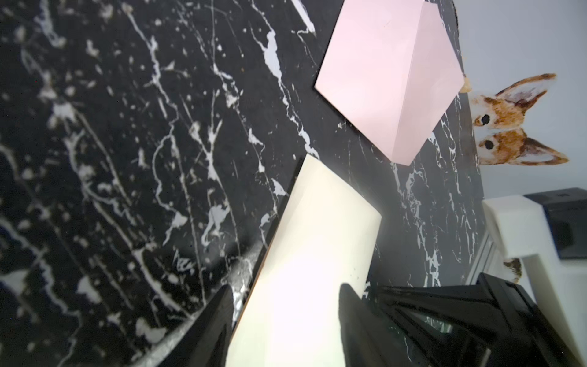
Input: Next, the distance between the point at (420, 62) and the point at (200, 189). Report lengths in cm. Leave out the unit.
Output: 27.2
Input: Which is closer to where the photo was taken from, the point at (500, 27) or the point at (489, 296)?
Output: point at (489, 296)
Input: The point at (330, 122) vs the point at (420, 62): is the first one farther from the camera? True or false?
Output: False
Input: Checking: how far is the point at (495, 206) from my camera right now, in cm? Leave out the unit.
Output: 13.3
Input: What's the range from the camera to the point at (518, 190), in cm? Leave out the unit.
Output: 38.1
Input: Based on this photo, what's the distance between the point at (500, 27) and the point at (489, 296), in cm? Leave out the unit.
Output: 39.5
